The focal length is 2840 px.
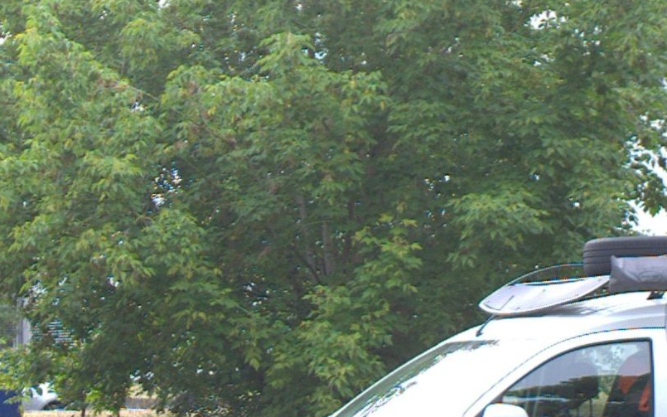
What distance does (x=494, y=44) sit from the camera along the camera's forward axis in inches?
925

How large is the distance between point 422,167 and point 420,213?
709 mm

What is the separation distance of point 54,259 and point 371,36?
12.2 feet

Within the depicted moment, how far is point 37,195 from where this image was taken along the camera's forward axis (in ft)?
83.3

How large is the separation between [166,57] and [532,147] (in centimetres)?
325

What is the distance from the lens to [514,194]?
2416 cm

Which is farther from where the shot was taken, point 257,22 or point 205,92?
point 257,22

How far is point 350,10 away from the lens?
23725 millimetres

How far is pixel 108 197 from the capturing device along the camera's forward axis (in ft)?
76.5

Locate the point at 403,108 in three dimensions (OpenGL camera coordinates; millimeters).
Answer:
(572, 808, -23185)

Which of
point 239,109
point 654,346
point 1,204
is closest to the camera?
point 654,346

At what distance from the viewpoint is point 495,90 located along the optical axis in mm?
24058

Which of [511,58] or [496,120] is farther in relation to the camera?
[511,58]

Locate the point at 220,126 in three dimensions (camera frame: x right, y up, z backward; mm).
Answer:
(-955, 694, -24169)

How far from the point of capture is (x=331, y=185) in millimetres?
23572

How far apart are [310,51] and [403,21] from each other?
2.99 meters

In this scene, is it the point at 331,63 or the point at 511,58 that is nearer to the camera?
the point at 331,63

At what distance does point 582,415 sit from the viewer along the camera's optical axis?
48.7 ft

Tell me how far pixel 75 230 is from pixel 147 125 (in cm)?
106

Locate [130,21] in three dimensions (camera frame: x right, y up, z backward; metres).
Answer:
(-1.79, 1.64, -25.04)

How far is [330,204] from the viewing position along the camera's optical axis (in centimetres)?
2487

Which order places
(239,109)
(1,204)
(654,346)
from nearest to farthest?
(654,346), (239,109), (1,204)

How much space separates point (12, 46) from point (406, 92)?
20.7 ft
